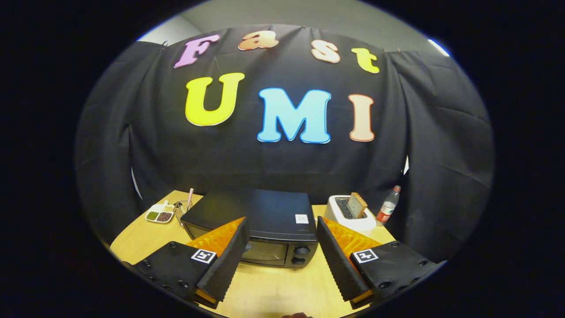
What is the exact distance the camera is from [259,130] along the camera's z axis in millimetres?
661

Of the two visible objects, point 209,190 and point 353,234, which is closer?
point 353,234

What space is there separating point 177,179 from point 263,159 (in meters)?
0.575

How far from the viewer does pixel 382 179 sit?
0.773 m

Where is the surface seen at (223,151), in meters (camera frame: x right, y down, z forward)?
(-0.320, -0.057, 0.667)

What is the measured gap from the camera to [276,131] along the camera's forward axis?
2.181 ft

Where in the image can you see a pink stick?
[190, 195]

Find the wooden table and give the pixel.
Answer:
(269, 287)

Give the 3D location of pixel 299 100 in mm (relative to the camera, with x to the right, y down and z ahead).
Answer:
(64, -342, 640)

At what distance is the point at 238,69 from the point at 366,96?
29.44 inches

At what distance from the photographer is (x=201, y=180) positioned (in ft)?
2.257

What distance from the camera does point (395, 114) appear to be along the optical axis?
65.3 cm

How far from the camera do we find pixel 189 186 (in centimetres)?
68.7

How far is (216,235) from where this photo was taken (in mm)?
97

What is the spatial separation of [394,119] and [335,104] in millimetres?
435

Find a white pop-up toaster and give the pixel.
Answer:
(346,216)

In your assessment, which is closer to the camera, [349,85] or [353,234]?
[353,234]

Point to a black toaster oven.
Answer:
[260,221]

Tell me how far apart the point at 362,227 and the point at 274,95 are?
2.340ft

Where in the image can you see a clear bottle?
(388,206)

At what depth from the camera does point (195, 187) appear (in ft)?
2.269

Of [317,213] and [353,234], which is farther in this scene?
[317,213]
